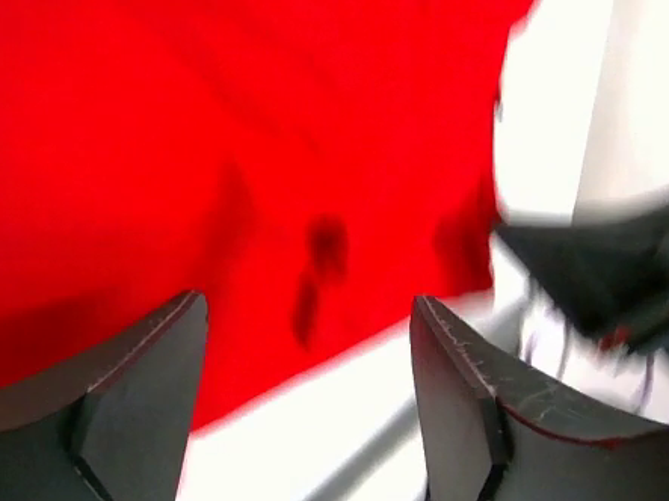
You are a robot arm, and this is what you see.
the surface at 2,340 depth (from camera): 6.5 inches.
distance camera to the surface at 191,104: 7.8 inches.
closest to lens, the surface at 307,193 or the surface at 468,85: The surface at 307,193.
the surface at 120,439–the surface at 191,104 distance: 5.3 inches.
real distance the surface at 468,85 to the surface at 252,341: 8.1 inches.
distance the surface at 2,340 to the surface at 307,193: 5.4 inches.
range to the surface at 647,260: 12.8 inches.
